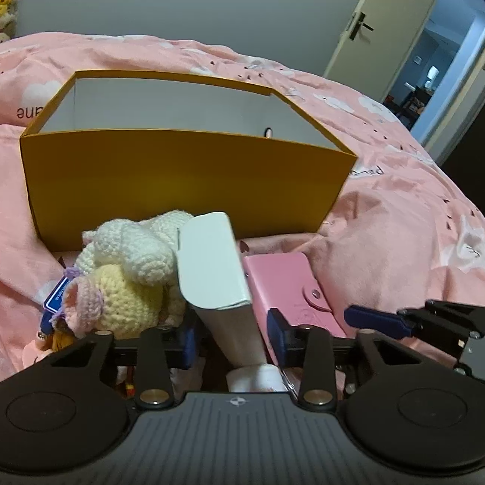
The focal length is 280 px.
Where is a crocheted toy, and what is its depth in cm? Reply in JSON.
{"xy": [124, 276], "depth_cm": 14.8}
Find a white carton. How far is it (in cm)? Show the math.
Position in the image: (214, 269)
Opposite edges: (187, 301), (247, 285)
Span in pixels = √((247 − 187)² + (301 − 285)²) = 62 px
Real span ≈ 2.7 cm
Depth = focal length × real span ÷ span in pixels = 280 × 2.7 ÷ 62 = 12.2 cm
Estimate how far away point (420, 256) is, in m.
0.233
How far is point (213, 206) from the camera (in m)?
0.247
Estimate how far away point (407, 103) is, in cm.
352.9
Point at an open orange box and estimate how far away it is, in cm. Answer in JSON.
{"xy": [180, 179], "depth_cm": 21.8}
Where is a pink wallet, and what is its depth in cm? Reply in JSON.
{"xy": [284, 284], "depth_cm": 25.1}
